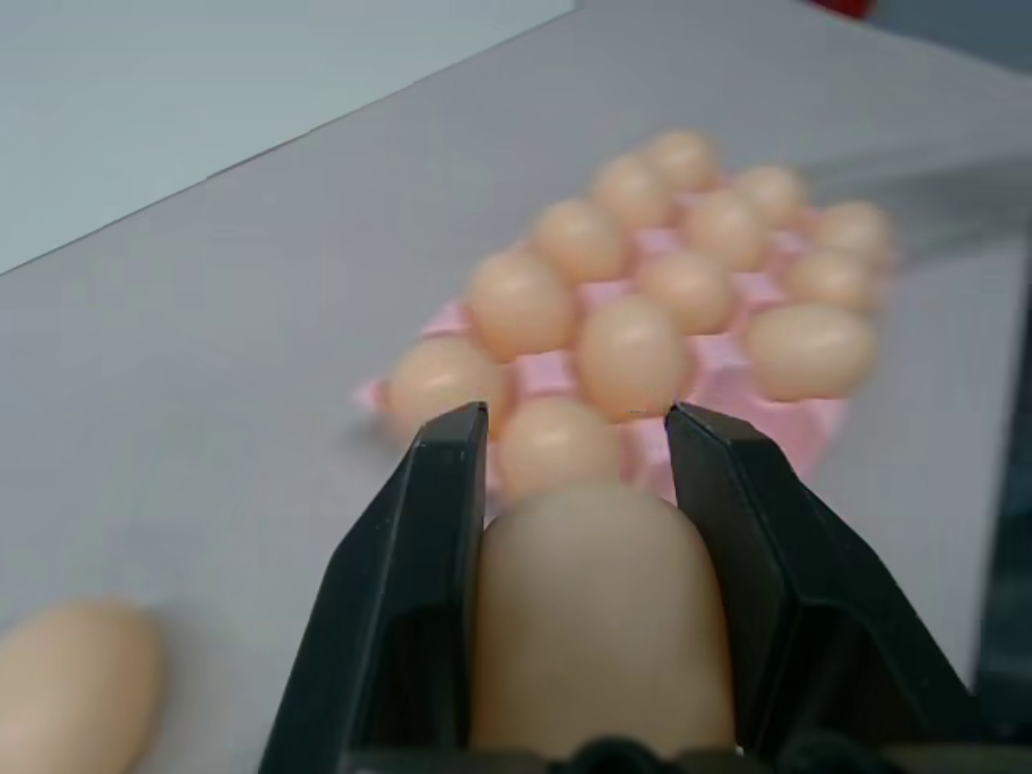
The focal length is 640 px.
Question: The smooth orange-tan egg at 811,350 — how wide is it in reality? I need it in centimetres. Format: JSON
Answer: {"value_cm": 4.4}

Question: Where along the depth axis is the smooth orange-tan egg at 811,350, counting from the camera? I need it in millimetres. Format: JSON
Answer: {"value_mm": 217}

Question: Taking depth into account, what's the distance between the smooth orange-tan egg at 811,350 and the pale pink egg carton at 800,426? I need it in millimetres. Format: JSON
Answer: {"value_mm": 26}

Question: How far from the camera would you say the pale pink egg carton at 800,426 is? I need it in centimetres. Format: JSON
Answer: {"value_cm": 21.8}

